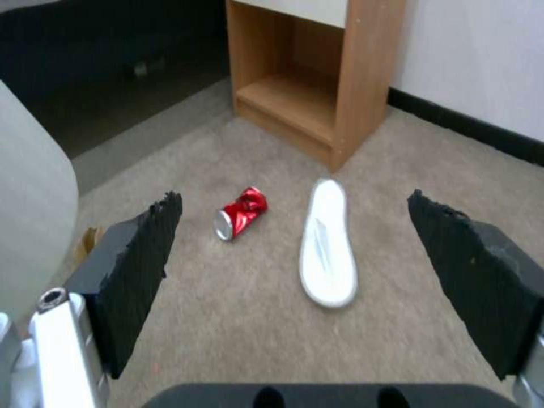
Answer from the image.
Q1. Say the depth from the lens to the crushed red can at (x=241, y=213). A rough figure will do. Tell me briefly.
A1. Looks like 600 mm.

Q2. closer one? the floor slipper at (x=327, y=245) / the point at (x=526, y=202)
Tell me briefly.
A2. the floor slipper at (x=327, y=245)

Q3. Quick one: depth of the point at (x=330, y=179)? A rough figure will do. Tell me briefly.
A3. 662 mm from the camera.

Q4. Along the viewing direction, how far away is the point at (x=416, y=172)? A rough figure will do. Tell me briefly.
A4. 731 mm or so.

